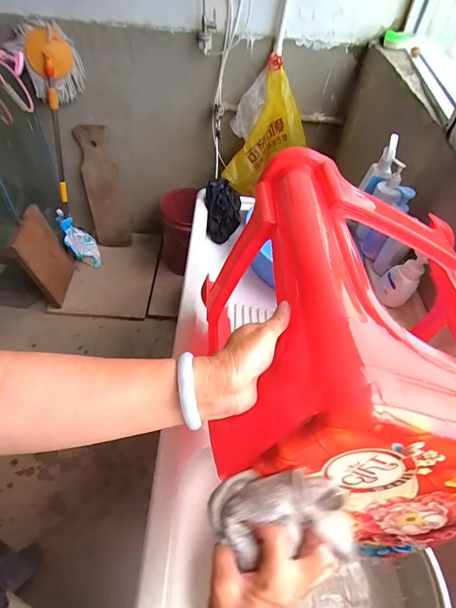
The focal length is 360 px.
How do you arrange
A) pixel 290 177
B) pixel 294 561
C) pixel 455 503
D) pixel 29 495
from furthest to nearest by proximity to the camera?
pixel 29 495
pixel 290 177
pixel 455 503
pixel 294 561

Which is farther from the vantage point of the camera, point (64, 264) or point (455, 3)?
point (64, 264)

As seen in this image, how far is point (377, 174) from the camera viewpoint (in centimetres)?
100.2

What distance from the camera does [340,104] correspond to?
164.7 centimetres

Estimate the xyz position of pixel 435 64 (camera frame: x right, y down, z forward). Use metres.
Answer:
(0.834, -0.963, 1.436)

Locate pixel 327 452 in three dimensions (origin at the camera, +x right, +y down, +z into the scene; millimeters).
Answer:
(88, 132, 317)

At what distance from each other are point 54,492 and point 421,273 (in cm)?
137.3

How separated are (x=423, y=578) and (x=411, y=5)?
1.81 m

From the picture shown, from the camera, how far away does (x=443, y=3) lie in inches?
52.48

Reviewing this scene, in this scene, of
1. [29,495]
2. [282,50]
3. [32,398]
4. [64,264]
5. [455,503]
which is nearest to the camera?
[32,398]

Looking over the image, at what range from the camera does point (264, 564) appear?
0.31 m

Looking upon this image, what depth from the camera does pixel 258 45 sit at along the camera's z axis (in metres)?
1.58

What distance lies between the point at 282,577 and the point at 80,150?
6.579 feet

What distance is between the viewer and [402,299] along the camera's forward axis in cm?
86.3

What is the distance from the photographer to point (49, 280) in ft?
5.39

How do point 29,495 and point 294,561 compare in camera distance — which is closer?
point 294,561

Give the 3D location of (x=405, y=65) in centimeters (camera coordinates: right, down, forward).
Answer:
(61.8, -83.0, 124.3)

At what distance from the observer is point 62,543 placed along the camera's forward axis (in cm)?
114.5

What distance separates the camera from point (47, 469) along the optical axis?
129.3 cm

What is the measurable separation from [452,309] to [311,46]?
4.812 ft

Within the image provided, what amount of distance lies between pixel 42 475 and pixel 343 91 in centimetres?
201.7

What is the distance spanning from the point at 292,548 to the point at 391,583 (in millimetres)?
456

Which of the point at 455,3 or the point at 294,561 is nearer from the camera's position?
the point at 294,561
